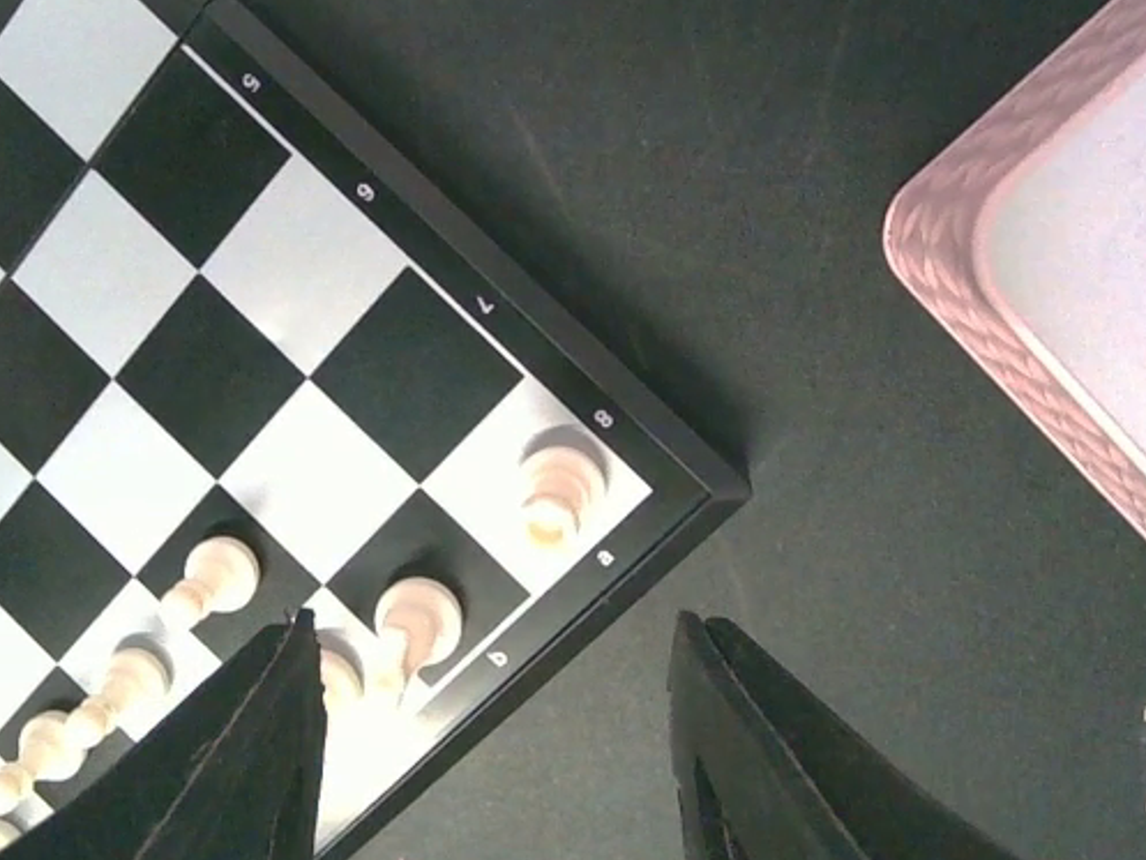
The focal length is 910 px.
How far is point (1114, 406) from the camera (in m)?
0.12
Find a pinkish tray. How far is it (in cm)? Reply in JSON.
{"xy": [1057, 236], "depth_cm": 12.3}
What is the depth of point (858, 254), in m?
0.17
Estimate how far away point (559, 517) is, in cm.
15.1
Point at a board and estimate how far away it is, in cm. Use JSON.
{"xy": [102, 298], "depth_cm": 19.0}
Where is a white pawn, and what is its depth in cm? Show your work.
Location: (220, 575)
Opposite edges: (188, 627), (240, 543)
Size in pixels = sqrt((240 - 188)^2 + (627 - 543)^2) = 99 px
Actual size: about 2.1 cm
Distance from the camera = focal length * actual size / size in pixels = 910 * 2.1 / 99 = 19.3 cm
